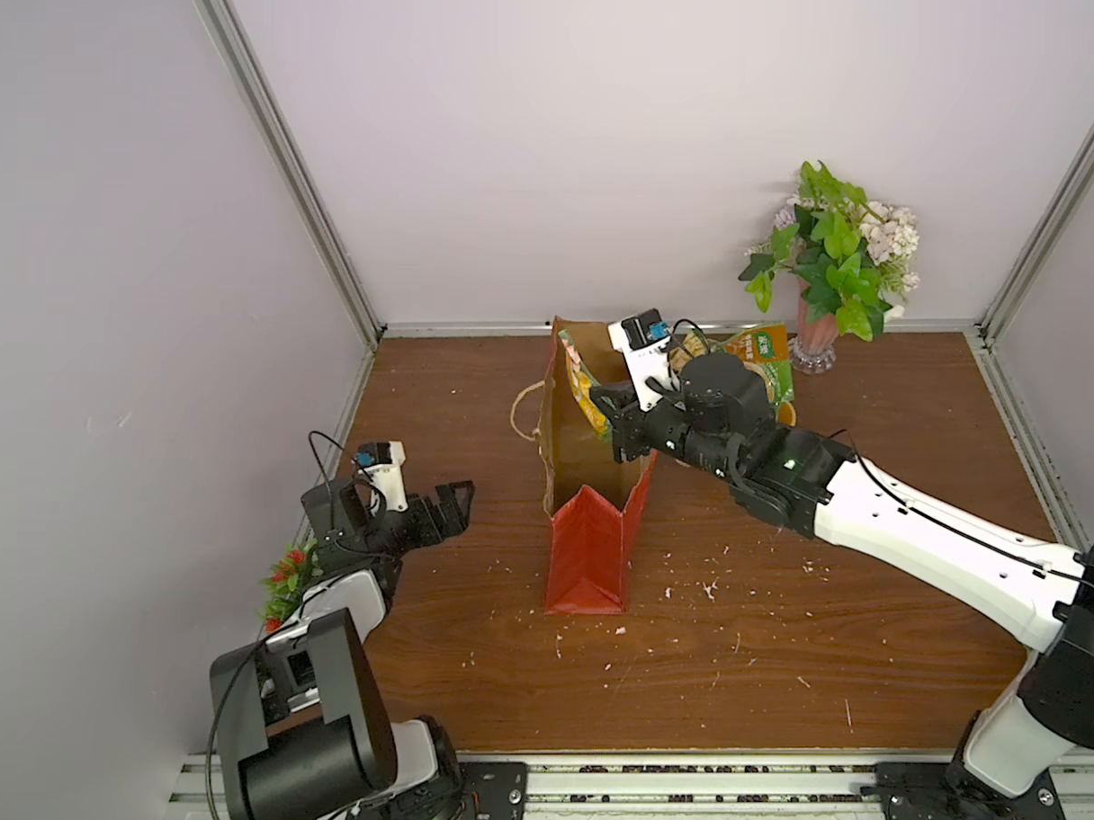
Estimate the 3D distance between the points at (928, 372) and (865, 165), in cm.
40.0
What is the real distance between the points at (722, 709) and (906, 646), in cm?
26.0
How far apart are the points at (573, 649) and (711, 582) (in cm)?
20.8
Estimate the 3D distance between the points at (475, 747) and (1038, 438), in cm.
101.5
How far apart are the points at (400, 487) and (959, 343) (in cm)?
100.9
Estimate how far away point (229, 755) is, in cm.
42.6
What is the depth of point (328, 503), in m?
0.70
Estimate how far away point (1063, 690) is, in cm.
44.2
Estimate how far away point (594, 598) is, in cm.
86.3
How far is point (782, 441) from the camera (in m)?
0.58
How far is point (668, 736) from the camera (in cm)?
79.4
